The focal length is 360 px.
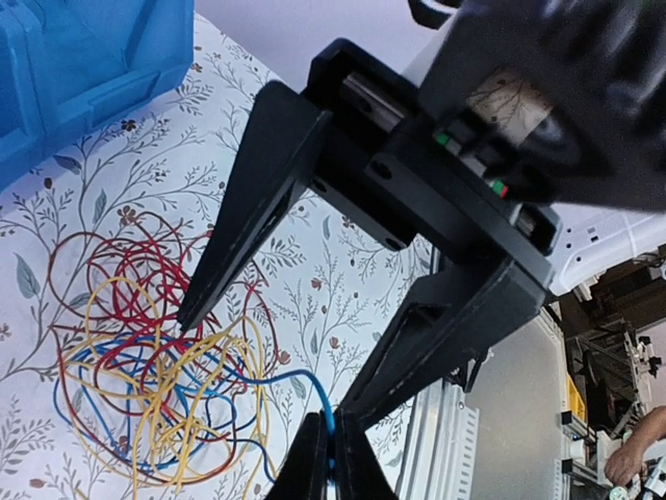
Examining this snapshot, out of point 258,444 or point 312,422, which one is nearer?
point 312,422

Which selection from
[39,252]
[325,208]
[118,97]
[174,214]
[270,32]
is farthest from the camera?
[270,32]

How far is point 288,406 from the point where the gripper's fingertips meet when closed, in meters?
0.182

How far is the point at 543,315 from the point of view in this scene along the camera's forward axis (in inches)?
28.77

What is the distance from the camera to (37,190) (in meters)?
0.194

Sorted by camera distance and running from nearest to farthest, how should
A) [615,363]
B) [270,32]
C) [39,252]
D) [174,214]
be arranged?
[39,252], [174,214], [270,32], [615,363]

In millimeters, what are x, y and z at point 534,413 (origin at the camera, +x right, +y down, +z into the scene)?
(365, 299, 513)

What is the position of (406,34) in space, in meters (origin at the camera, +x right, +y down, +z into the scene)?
(0.102, -0.279, 0.408)

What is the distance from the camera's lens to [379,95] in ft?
0.344

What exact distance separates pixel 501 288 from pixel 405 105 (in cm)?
6.3

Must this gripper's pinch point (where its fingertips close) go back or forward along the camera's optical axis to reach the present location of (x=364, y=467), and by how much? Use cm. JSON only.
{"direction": "back", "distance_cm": 3.0}

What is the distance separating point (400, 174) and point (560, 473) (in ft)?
2.512

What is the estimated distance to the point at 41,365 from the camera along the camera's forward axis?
15.8 centimetres

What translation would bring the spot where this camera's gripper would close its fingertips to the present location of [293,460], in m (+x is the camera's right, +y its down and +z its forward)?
(-0.008, -0.005, -0.027)

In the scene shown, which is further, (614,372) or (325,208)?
(614,372)

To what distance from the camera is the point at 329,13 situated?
409 mm

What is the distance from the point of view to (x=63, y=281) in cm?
18.8

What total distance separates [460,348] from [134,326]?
204mm

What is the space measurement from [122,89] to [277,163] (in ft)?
0.668

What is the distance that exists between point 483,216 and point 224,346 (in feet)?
0.691

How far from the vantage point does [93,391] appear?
0.569ft

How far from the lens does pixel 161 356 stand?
0.213m

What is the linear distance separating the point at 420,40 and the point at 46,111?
16.99 inches

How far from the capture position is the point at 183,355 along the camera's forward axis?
22.3 cm

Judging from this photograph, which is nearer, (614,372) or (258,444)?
(258,444)

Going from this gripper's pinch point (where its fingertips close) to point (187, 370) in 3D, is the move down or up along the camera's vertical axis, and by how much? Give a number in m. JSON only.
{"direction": "down", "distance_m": 0.034}

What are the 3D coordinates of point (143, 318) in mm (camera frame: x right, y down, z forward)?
(-127, 50, 216)
